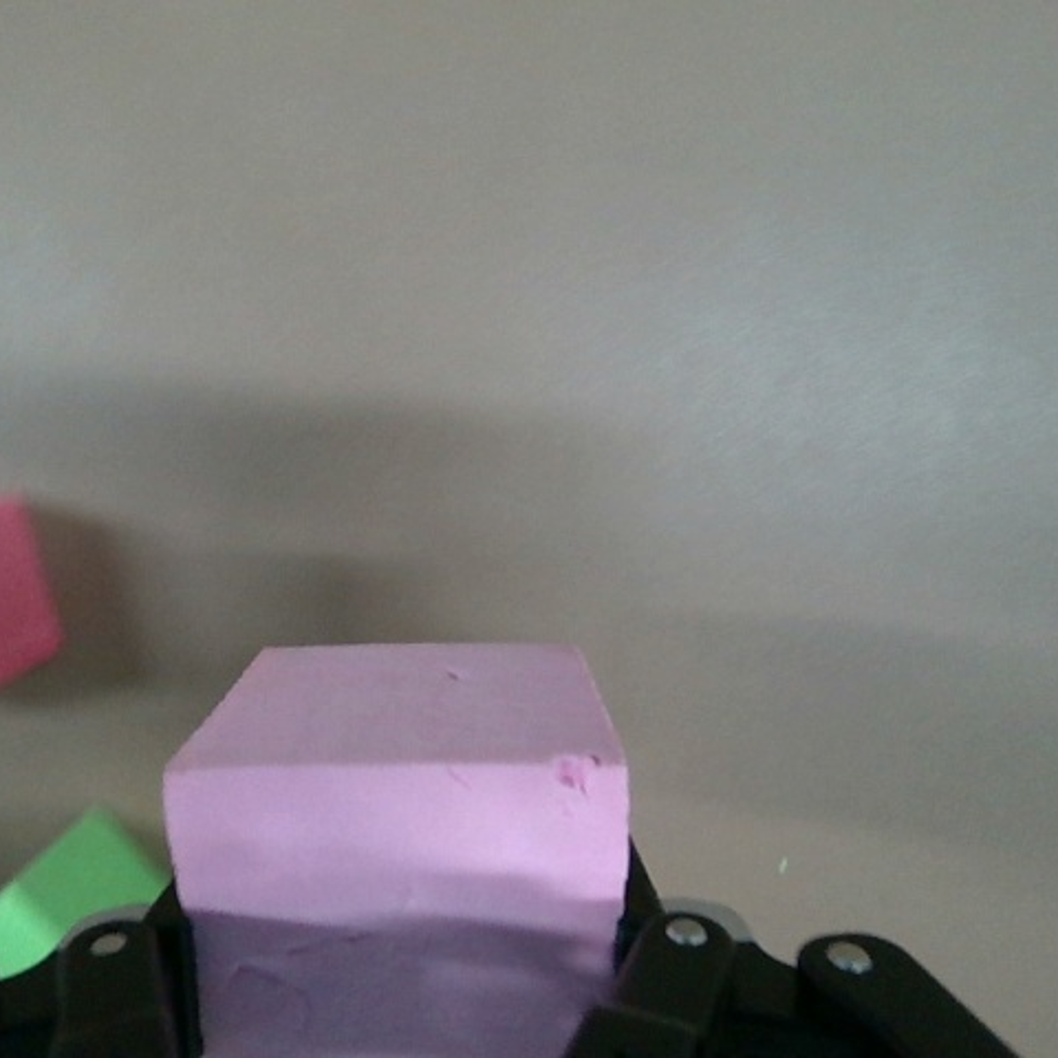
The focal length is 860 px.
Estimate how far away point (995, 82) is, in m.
0.265
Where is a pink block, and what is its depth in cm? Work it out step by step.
Pixel: (400, 816)
Endpoints: (173, 851), (627, 851)
Size in the image = 627 − 173 = 454 px
Physical size ≈ 6.3 cm
Distance = focal length × physical size / size in the image = 860 × 6.3 / 454 = 11.9 cm
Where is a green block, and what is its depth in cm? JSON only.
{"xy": [91, 871], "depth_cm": 30.2}
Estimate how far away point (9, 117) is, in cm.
29.0
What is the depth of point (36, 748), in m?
0.324
